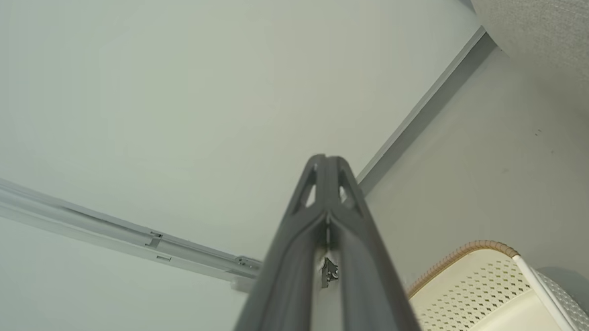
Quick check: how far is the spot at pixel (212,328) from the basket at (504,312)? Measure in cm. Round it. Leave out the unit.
63

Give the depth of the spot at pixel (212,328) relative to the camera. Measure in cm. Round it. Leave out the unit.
82

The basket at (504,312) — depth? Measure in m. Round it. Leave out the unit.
0.47

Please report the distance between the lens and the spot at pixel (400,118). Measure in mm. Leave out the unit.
786

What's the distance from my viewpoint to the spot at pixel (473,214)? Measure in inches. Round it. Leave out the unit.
24

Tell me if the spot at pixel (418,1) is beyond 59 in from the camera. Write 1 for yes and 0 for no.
0

